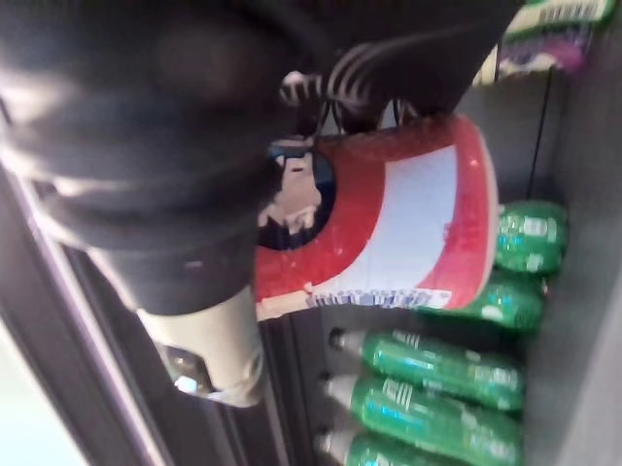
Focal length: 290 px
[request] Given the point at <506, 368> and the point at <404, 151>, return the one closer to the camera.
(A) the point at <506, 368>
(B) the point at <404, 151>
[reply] B
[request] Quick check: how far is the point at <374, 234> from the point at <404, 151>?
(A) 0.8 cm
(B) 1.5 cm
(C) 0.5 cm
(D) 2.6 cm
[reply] D
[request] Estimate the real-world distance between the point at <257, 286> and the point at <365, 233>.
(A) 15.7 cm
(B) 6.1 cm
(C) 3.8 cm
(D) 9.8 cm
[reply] C
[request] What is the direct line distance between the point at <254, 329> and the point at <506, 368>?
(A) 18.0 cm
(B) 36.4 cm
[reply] B
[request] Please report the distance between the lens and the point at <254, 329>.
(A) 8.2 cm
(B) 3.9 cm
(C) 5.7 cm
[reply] A
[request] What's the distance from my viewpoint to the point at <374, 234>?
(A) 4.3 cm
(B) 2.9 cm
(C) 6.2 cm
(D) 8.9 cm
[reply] D
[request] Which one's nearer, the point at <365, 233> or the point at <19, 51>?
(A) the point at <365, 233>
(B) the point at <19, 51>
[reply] B
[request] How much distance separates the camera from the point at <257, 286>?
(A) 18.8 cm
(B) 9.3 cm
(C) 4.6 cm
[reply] B
